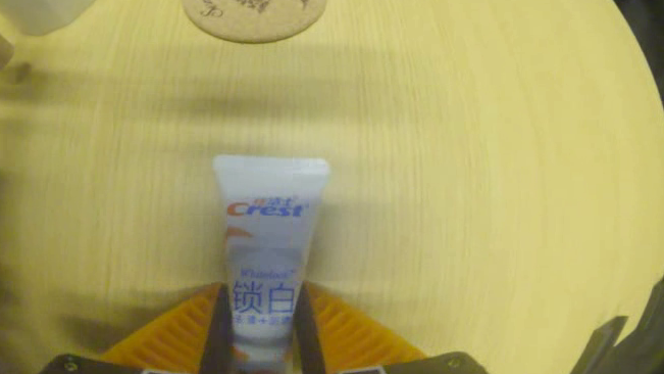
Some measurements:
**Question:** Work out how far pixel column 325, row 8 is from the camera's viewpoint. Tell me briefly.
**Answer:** In this image, the depth of pixel column 325, row 8 is roughly 16.9 centimeters.

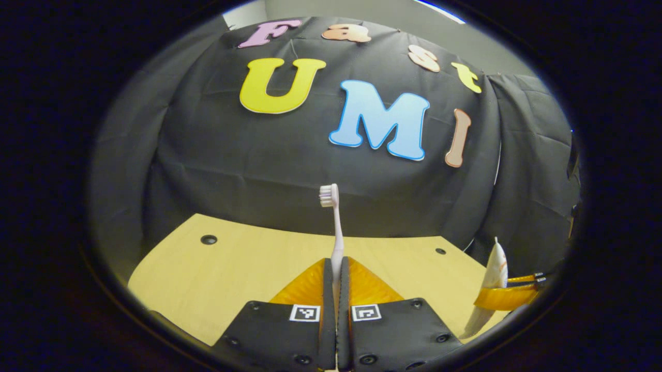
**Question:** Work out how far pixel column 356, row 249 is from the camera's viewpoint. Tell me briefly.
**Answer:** In this image, the depth of pixel column 356, row 249 is roughly 53.4 centimeters.

